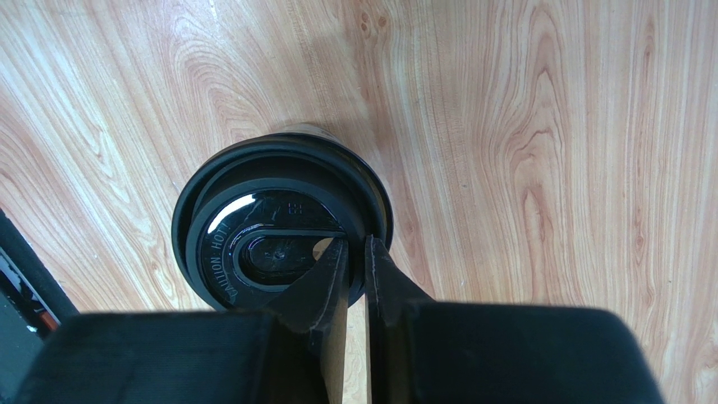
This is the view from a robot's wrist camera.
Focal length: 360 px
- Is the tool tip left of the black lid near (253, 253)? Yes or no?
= no
